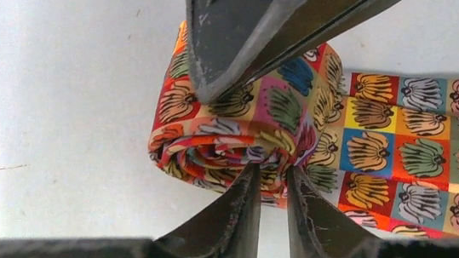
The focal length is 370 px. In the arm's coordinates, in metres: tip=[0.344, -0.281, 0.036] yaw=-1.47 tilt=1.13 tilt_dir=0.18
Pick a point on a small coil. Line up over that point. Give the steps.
Small coil: at (219, 134)
Where the gripper would land: (273, 176)
Offset right in the image ≈ -0.011 m
Offset up in the image ≈ 0.009 m
Image right, in the arm's axes = (cos(yaw), sin(yaw)) = (cos(-1.47), sin(-1.47)) = (0.101, -0.995)
Image up, in the arm's axes = (-sin(yaw), cos(yaw)) = (0.995, 0.101)
Move = offset right * image right + offset up * image up = -0.011 * (0.101, -0.995) + 0.009 * (0.995, 0.101) = (0.008, 0.012) m
New position = tip + move = (0.344, -0.281) + (0.008, 0.012) = (0.352, -0.269) m
Length of the move = sqrt(0.008^2 + 0.012^2) = 0.014 m
Already lined up (within 0.02 m)? 0.014 < 0.02, so yes
